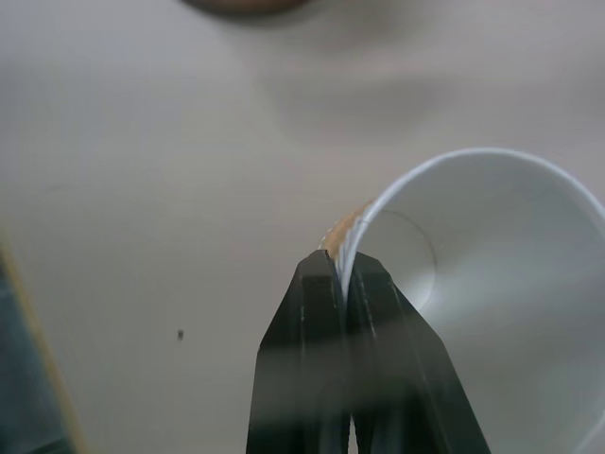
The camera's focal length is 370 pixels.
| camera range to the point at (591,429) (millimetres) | 79 |
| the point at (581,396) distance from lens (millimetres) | 84 |
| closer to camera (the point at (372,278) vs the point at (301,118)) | point at (372,278) |
